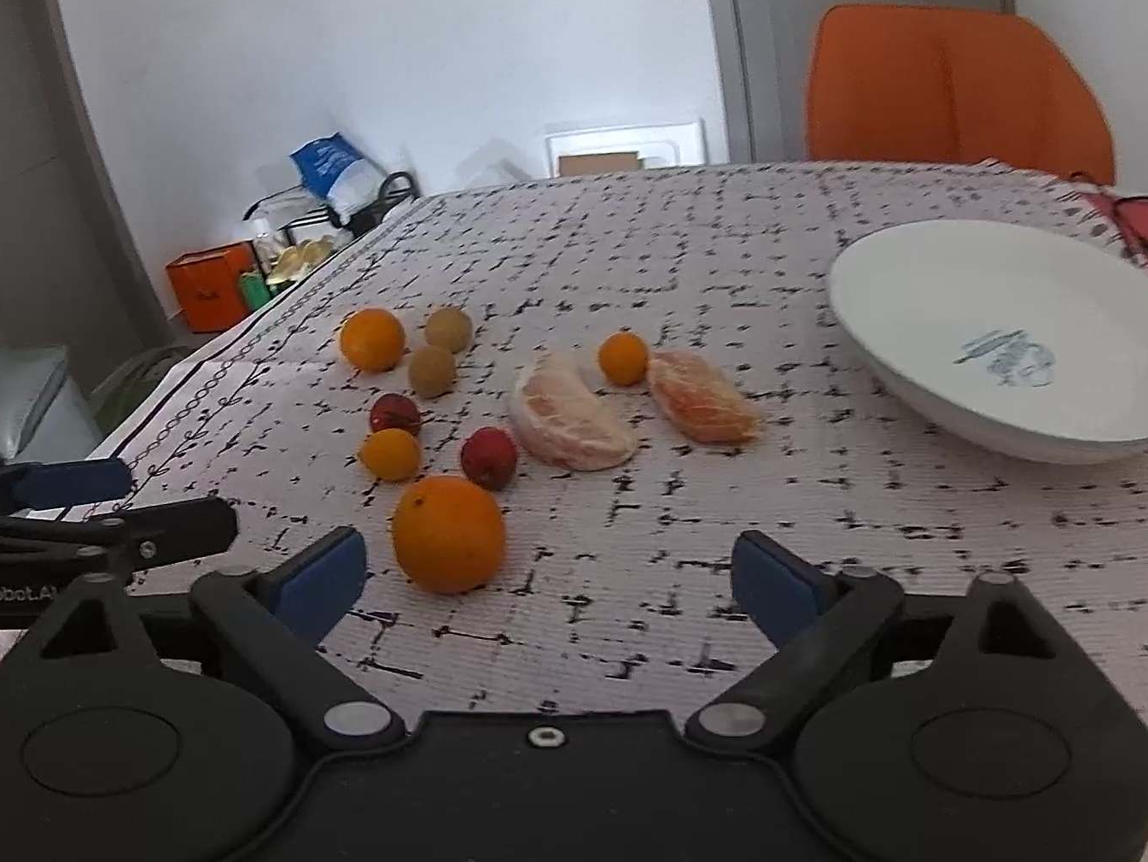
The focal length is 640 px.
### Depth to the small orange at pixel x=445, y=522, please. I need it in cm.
The small orange at pixel x=445, y=522 sits about 20.6 centimetres away.

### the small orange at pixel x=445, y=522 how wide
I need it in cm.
Around 3.9 centimetres, I'd say.

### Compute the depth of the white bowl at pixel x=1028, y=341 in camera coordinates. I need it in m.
0.256 metres, roughly.

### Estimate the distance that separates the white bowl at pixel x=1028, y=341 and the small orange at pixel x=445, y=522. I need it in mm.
Around 291 millimetres.

